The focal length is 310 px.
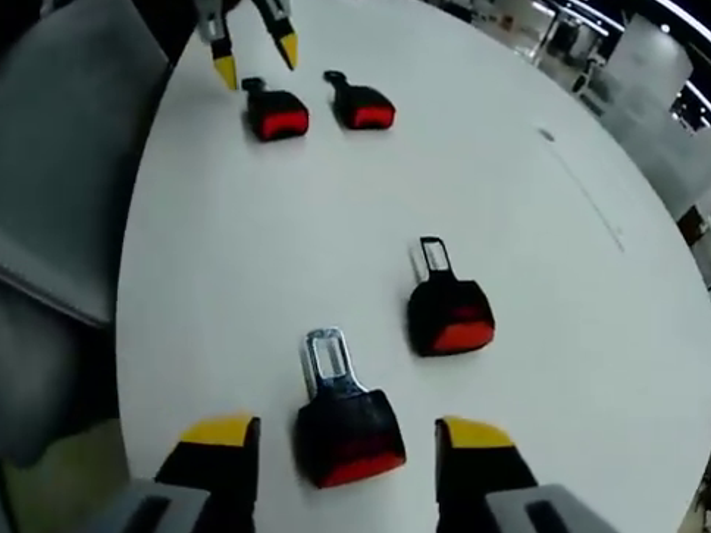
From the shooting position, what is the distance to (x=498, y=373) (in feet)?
0.652

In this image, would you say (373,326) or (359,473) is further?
(373,326)

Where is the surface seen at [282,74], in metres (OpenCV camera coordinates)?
(-0.095, -0.271, 0.367)

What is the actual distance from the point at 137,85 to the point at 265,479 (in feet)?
1.456

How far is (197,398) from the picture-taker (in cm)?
15.2

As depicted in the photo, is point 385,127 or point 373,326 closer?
point 373,326

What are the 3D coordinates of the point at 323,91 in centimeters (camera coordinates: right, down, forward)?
(-3.6, -22.4, 35.1)

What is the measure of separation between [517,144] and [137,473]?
1.802 feet

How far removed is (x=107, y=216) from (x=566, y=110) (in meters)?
0.977

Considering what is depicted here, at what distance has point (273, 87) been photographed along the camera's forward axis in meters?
0.341

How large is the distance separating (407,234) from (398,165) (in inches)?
3.42

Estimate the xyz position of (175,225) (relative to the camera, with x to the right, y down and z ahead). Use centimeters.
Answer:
(-13.7, -3.4, 20.9)

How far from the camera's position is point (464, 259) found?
246 mm

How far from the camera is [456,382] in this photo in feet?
0.624

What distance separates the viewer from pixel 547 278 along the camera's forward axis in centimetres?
26.0

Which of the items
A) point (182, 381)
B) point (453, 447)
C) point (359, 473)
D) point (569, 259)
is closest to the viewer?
point (453, 447)

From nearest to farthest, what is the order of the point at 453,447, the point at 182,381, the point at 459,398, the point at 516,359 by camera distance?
the point at 453,447 < the point at 182,381 < the point at 459,398 < the point at 516,359

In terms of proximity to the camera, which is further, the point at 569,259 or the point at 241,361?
the point at 569,259

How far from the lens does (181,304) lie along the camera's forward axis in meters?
0.179

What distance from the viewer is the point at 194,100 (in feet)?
0.995

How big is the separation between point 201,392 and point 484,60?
910mm

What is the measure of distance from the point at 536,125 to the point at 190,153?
0.564 m

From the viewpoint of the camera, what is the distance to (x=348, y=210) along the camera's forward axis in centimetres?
24.7
